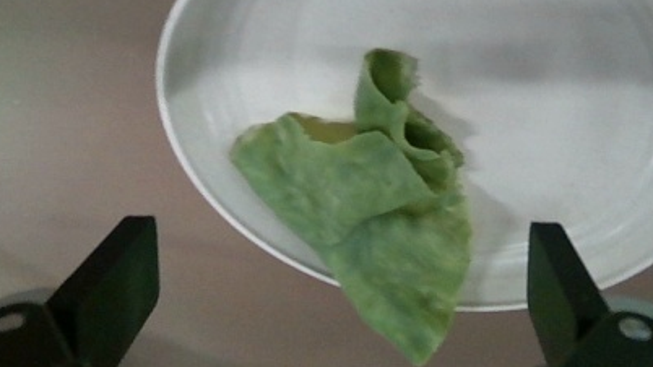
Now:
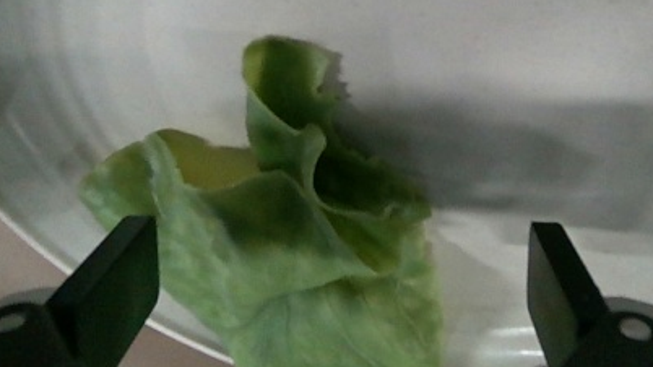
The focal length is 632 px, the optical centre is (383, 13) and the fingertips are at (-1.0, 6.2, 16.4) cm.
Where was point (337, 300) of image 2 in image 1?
[403, 222]
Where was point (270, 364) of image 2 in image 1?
[357, 269]
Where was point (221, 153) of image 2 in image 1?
[332, 125]
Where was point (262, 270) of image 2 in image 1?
[361, 197]
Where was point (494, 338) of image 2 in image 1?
[502, 250]
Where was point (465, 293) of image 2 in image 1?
[484, 217]
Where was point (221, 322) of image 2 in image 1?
[325, 242]
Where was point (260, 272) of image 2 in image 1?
[360, 199]
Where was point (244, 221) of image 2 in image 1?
[352, 165]
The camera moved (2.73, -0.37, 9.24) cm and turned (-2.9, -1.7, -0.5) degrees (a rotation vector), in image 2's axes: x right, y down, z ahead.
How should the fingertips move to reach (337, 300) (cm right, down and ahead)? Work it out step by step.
Match in image 1: (403, 222)
Lens distortion: small
Without the rotation = (403, 222) rotated by (2.9, 1.7, 0.5) degrees = (420, 188)
Parallax in y = 188 - 300 = -112 px
Pixels from centre = 188 - 13 = 175 px
Depth = (focal length * move down - pixels from centre * move ahead) / parallax = (632 * (-0.37) - 175 * 9.24) / (-112) = (-233.84 - 1617) / (-112) = -1850.84 / (-112) = 16.5 cm
Right of the camera = (x - centre x) * depth / focal length = (337 - 383) * 16.5 / 632 = -1.2 cm
Down from the camera = (y - centre y) * depth / focal length = (300 - 13) * 16.5 / 632 = 7.5 cm
From the fingertips = (right, down, depth) - fingertips = (-1.2, 7.5, 16.5) - (-1.0, 6.2, 16.4) = (-0.2, 1.3, 0.1) cm
Would the fingertips close on that exact spot? maybe
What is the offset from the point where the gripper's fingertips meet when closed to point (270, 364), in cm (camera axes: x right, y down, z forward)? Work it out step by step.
Match in image 1: (357, 269)
Lens distortion: small
Without the rotation = (357, 269) rotated by (2.9, 1.7, 0.5) degrees = (374, 232)
Parallax in y = 232 - 364 = -132 px
Pixels from centre = 232 - 13 = 219 px
Depth = (focal length * move down - pixels from centre * move ahead) / parallax = (632 * (-0.37) - 219 * 9.24) / (-132) = (-233.84 - 2023.56) / (-132) = -2257.4 / (-132) = 17.1 cm
Right of the camera ~ -3.1 cm
Down from the camera ~ 9.7 cm
From the fingertips = (right, down, depth) - fingertips = (-3.1, 9.7, 17.1) - (-1.0, 6.2, 16.4) = (-2.1, 3.5, 0.7) cm
Would the fingertips close on that exact spot? no
